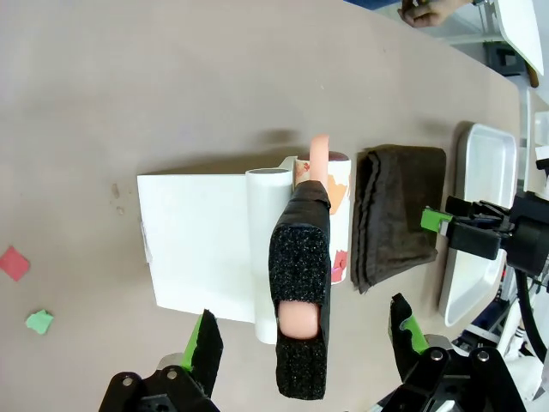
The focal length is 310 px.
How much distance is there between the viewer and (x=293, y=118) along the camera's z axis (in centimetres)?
26.3

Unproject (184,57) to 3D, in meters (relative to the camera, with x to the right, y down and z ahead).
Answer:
(-0.066, -0.112, 0.203)

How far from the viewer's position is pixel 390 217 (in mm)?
334

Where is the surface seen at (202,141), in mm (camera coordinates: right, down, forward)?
(-54, -52, 225)

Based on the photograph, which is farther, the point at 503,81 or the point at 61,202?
the point at 503,81

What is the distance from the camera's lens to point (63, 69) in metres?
0.160

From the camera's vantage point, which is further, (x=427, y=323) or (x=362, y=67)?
(x=427, y=323)

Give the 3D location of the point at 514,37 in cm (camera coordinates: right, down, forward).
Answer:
(68.3, -49.4, 59.3)

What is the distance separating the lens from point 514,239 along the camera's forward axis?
0.279 meters

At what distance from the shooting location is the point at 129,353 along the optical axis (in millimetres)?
223

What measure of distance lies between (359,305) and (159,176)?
0.285 m

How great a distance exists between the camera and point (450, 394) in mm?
78

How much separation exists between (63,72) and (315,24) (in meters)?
0.218

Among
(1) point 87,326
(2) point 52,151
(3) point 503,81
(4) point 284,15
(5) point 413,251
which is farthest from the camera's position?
(3) point 503,81

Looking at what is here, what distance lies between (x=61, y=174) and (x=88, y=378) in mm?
172

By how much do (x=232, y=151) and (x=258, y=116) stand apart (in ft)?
0.120

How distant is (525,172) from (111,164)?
1.938 metres

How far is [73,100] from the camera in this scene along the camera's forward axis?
0.169m

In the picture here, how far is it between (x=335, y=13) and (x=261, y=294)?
268mm

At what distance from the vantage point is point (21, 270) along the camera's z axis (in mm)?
168

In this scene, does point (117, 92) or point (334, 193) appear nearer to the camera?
point (117, 92)

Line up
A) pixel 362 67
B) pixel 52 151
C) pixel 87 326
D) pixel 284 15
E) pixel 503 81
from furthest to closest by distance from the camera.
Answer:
pixel 503 81 → pixel 362 67 → pixel 284 15 → pixel 87 326 → pixel 52 151

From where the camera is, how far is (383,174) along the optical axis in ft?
1.027
